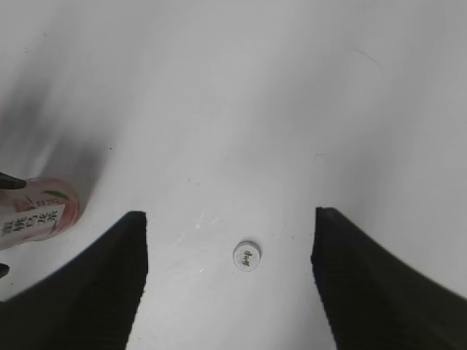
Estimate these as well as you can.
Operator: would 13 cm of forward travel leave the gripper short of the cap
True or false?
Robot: true
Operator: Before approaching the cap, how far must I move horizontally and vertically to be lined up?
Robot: right by 2.1 cm; down by 17.9 cm
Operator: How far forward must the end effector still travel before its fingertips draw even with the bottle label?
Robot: ~17.5 cm
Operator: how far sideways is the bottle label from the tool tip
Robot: left by 16.9 cm
